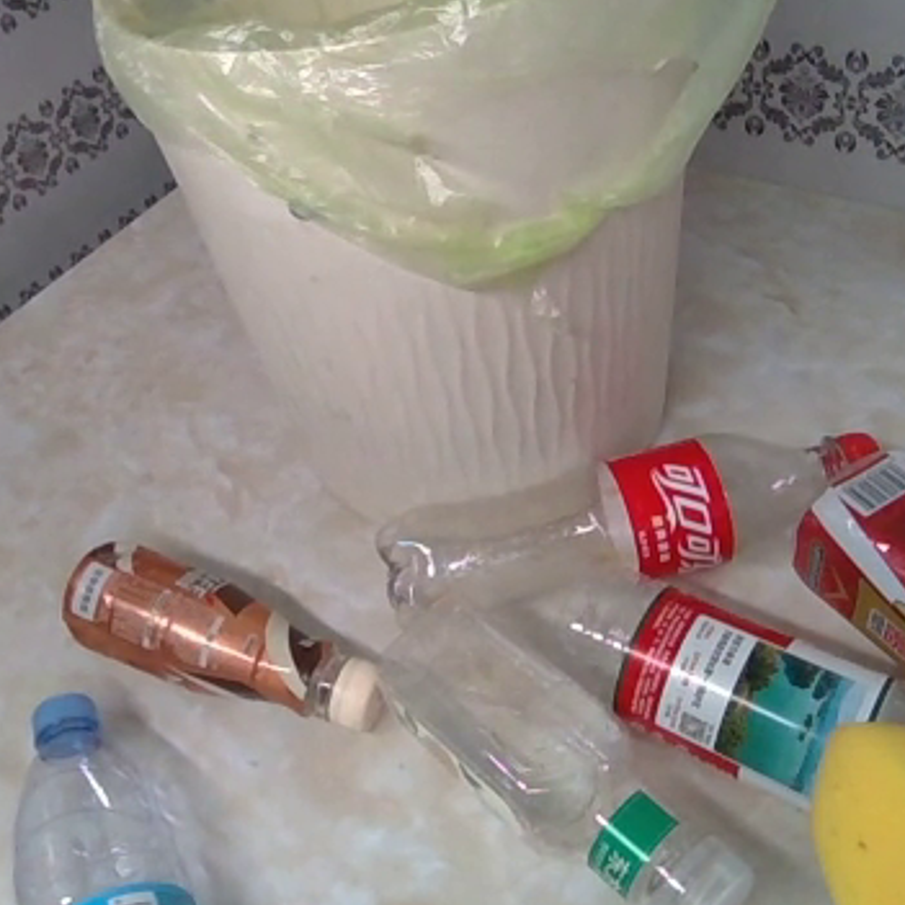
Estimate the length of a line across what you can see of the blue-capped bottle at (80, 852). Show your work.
True size ~ 6.4 cm
Endpoints: (17, 859), (174, 843)
Apparent size = sqrt((174 - 17)**2 + (859 - 843)**2) = 158 px
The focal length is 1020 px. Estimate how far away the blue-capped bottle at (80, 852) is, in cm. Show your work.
Depth = focal length * true size / apparent size = 1020 * 6.4 / 158 = 41.3 cm
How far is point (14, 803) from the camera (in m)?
0.500
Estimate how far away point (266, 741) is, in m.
0.492
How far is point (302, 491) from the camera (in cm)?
60.3
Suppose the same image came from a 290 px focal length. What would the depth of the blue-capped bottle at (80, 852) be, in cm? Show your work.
Depth = focal length * true size / apparent size = 290 * 6.4 / 158 = 11.7 cm
